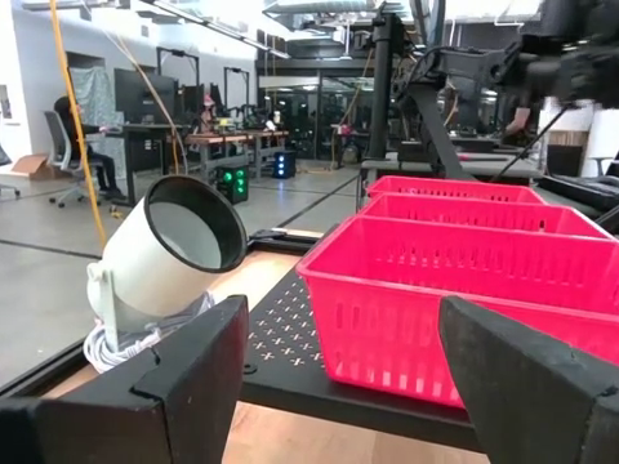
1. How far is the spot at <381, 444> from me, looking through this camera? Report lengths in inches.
About 13.3 inches from the camera.
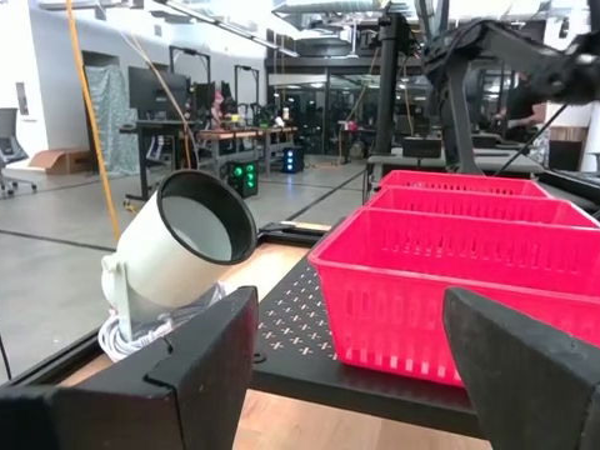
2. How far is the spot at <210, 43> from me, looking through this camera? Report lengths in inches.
About 224.0 inches from the camera.
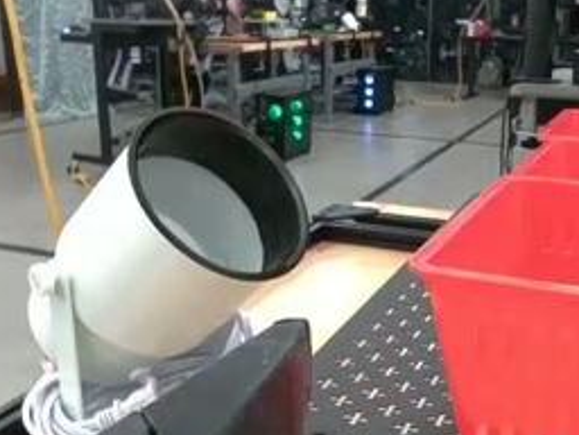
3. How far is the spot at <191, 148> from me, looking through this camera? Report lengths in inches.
About 18.4 inches from the camera.
